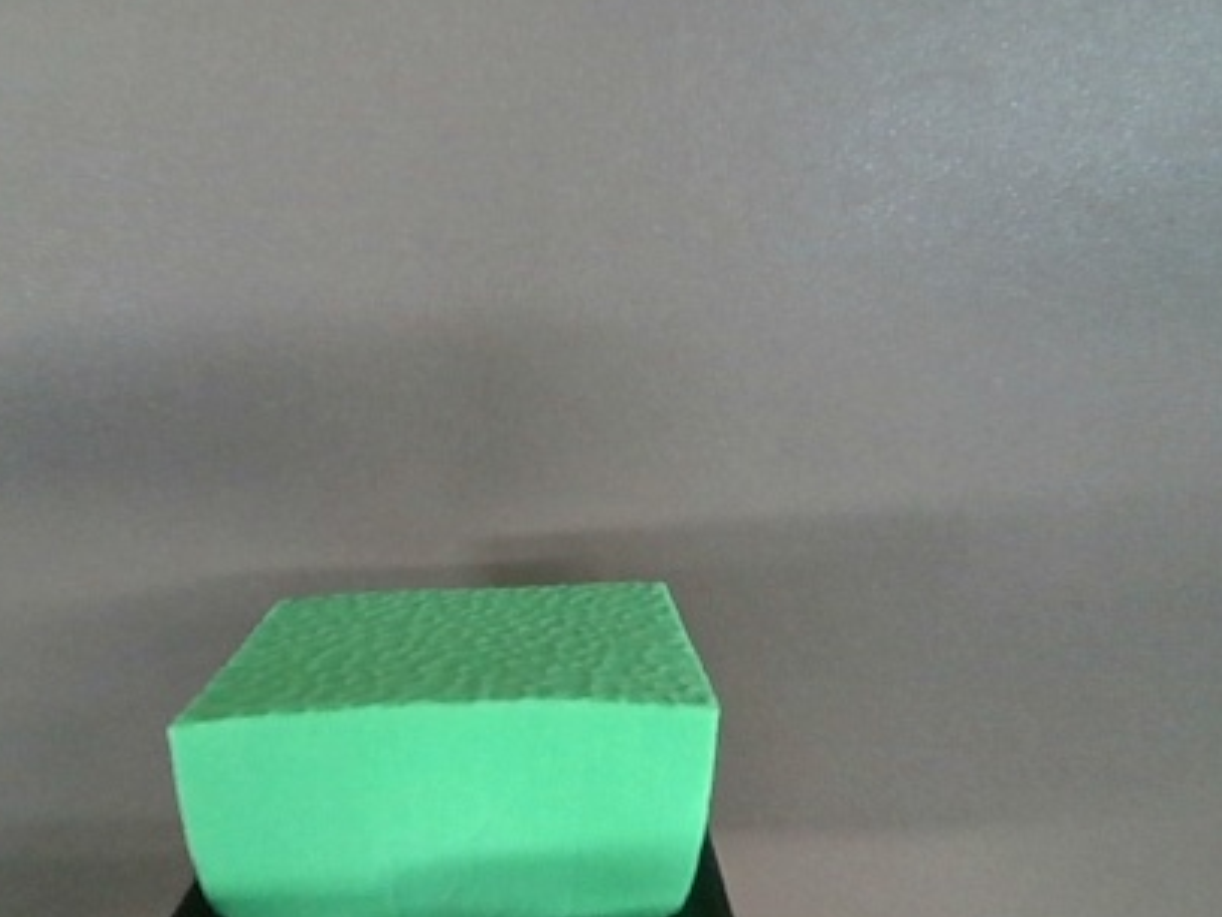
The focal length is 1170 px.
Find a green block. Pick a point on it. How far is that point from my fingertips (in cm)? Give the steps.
Where the fingertips would meet: at (463, 872), depth ≈ 16.4 cm
Green block: at (445, 788), depth ≈ 12.4 cm
Ahead = object depth - fingertip depth = 12.4 - 16.4 = -4.0 cm
Right of the fingertips ≈ 0.1 cm
Down from the fingertips ≈ -2.3 cm
Straight-line distance = sqrt(ahead^2 + right^2 + down^2) = sqrt((-4.0)^2 + 0.1^2 + (-2.3)^2) = 4.6 cm
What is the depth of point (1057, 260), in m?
0.21
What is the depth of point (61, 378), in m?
0.23
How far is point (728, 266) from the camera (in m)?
0.21
